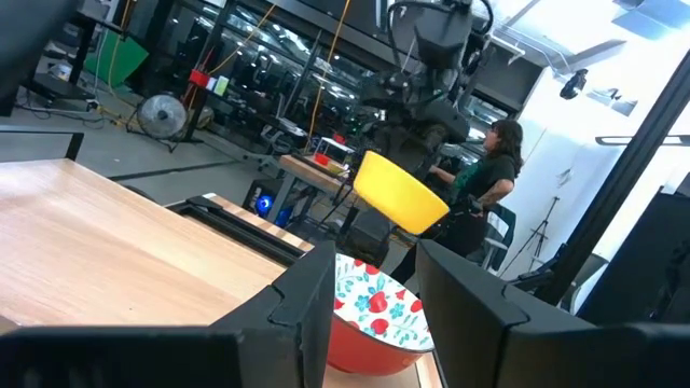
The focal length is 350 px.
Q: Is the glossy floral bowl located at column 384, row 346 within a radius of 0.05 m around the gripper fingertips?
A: no
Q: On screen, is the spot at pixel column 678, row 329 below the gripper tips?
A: yes
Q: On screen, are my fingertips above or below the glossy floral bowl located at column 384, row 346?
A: above
